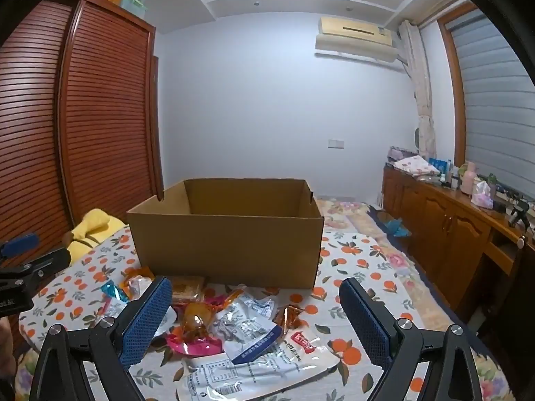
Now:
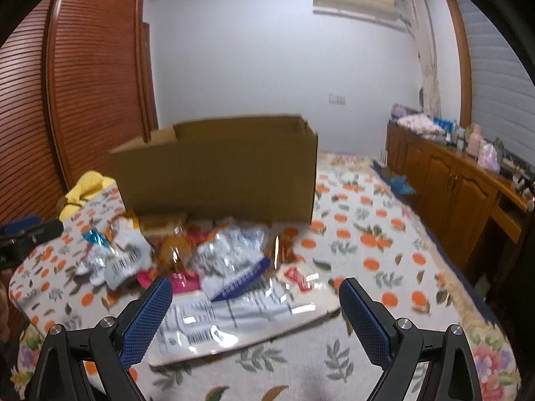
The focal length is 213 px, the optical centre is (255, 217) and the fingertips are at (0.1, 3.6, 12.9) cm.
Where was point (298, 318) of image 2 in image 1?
[304, 374]
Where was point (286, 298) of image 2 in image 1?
[294, 359]
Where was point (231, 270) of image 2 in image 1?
[248, 336]
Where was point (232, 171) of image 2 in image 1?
[247, 246]
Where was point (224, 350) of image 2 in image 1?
[245, 400]
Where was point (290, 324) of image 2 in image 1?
[297, 379]
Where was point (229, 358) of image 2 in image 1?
out of view
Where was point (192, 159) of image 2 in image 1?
[210, 232]
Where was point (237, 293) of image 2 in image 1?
[255, 356]
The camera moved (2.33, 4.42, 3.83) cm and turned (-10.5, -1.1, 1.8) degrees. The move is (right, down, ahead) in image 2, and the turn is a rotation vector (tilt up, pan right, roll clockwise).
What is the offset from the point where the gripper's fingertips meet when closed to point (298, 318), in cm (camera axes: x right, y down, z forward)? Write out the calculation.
Match in image 1: (304, 374)
Lens distortion: too large to triangulate
Depth ≈ 15.9 cm
Right of the camera ≈ 3.5 cm
Down from the camera ≈ 8.3 cm
Offset = (right, down, depth) - fingertips = (3.5, 8.3, 15.9) - (0.1, 3.6, 12.9) = (3.4, 4.7, 3.0) cm
Between the fingers? no
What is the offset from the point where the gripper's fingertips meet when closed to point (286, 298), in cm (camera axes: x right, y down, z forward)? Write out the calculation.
Match in image 1: (294, 359)
Lens distortion: too large to triangulate
Depth ≈ 17.5 cm
Right of the camera ≈ 2.7 cm
Down from the camera ≈ 7.1 cm
Offset = (right, down, depth) - fingertips = (2.7, 7.1, 17.5) - (0.1, 3.6, 12.9) = (2.6, 3.5, 4.6) cm
Between the fingers? no
